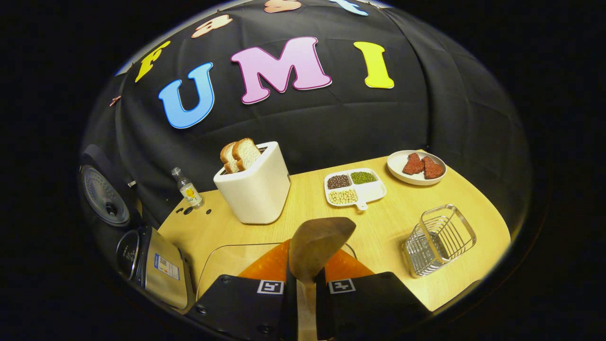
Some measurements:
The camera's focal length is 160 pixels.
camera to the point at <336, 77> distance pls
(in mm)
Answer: 475 mm
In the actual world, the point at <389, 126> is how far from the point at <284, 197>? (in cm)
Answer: 60.6 cm
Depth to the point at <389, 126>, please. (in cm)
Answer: 61.1 cm
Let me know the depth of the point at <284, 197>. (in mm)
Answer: 406 mm
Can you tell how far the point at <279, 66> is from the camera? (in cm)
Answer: 41.8 cm
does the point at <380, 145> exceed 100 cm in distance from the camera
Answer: no
